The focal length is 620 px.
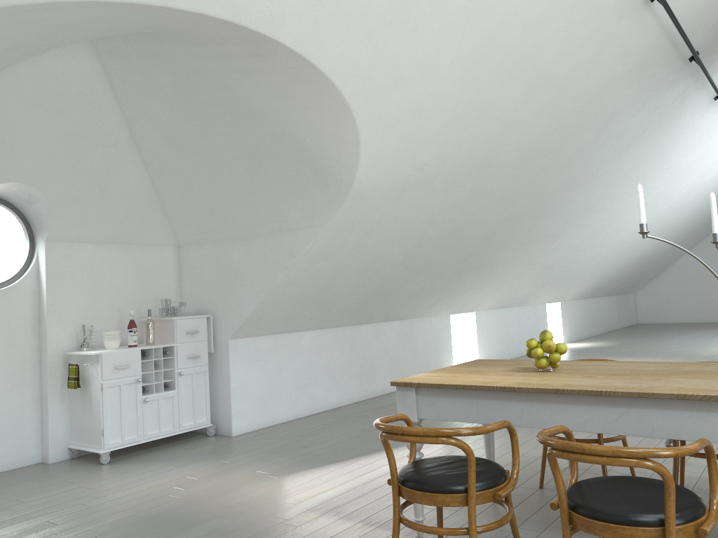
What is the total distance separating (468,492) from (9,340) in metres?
4.32

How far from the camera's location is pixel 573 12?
473 cm

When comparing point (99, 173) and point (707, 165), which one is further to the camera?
point (707, 165)

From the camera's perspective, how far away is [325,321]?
691cm

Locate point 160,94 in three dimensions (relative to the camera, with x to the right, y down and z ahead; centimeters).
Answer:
(-145, -114, 454)

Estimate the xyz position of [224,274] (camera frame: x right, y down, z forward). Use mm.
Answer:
(-1296, 237, 5998)

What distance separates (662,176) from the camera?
989 cm

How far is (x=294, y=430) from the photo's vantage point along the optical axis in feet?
19.6

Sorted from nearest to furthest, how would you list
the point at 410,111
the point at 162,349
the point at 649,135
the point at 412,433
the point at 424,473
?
the point at 412,433
the point at 424,473
the point at 410,111
the point at 162,349
the point at 649,135

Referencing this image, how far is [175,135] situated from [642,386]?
384 centimetres

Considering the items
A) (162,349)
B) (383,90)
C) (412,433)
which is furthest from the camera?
(162,349)

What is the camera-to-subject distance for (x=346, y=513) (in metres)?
3.59

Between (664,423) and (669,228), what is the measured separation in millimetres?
12488

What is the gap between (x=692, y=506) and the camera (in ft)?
6.77

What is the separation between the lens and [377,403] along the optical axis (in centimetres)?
726

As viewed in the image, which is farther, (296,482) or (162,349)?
(162,349)

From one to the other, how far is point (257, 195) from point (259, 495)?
248 cm

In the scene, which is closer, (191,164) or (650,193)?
(191,164)

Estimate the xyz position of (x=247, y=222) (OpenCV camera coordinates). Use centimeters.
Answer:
(-102, -26, 568)

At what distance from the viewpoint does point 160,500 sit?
4030 millimetres

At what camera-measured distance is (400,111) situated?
451cm

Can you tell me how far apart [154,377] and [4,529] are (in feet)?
6.78

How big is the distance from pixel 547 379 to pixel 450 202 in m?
3.46
